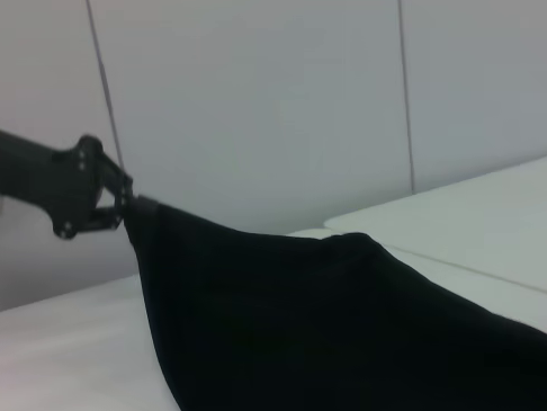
1. If you measured from the camera, how much farther would the spot at pixel (223, 253) be than the spot at pixel (414, 390), in centimeters? Number only.
24.8
2. From the camera's point of view, is the spot at pixel (271, 368) or the spot at pixel (162, 92) farther away?
spot at pixel (162, 92)
3. Given the spot at pixel (358, 359) and the spot at pixel (338, 292), return the one closer to the camera.
spot at pixel (358, 359)
4. depth of the spot at pixel (527, 363)
Answer in centimeters. Number only.
43.3
5. Please determine how far apart the spot at pixel (162, 92) and the spot at pixel (223, 253) are. Answer in centimeters. Number only.
25.1
